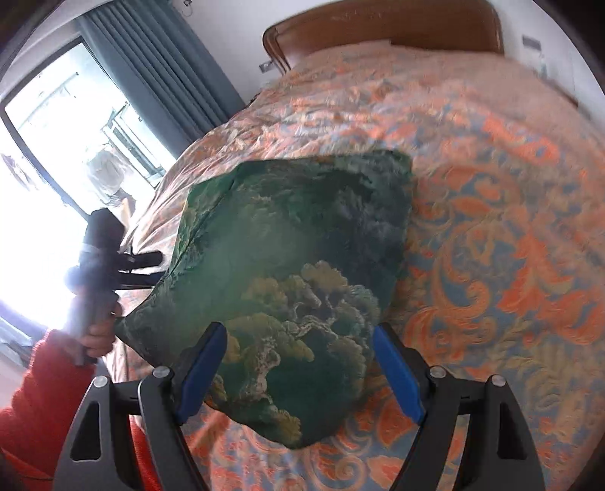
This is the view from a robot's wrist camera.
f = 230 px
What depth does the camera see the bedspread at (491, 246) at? 17.8 cm
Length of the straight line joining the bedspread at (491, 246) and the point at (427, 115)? 37.0 cm
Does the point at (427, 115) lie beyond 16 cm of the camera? Yes
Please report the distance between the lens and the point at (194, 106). 161.4 cm
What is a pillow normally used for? It supports a person's head while they rest or sleep.
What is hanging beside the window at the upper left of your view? A grey-blue curtain.
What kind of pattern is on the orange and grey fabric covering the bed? Swirling leaves and flowers.
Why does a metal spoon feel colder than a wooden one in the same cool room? Metal conducts heat away from your hand faster than wood does.
